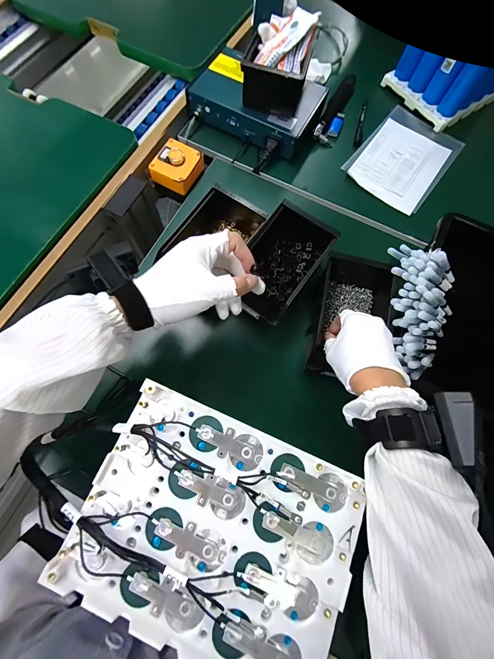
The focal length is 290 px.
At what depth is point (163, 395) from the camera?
0.970 ft

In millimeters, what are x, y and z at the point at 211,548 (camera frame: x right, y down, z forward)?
(-32, 188, 262)

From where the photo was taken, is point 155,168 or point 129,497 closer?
point 129,497

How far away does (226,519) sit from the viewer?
0.271m

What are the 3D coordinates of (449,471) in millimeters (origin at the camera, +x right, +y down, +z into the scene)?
(172, 120, 262)

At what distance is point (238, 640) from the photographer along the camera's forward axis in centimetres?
24.5

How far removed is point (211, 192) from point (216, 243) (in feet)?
0.700

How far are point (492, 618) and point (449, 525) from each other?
0.158ft

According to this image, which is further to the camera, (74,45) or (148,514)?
(74,45)

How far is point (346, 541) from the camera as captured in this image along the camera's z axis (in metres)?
0.271

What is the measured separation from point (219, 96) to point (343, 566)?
2.345 ft

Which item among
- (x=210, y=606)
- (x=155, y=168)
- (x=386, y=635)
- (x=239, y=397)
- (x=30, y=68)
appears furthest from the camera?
(x=30, y=68)

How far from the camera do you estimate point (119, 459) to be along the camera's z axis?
275 millimetres

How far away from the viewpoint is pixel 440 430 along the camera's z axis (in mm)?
279

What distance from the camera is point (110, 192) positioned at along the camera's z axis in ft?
1.593

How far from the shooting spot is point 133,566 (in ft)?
0.834

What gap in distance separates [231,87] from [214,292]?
523 mm

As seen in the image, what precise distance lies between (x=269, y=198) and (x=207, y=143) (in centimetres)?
17.6

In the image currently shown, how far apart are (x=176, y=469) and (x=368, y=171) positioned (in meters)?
0.613

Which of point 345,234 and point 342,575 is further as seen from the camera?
point 345,234

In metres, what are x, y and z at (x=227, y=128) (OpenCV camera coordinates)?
(-0.039, -0.395, 0.558)

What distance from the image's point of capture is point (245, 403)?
1.477ft

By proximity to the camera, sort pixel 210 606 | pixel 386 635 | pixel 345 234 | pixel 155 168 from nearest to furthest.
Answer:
1. pixel 386 635
2. pixel 210 606
3. pixel 155 168
4. pixel 345 234
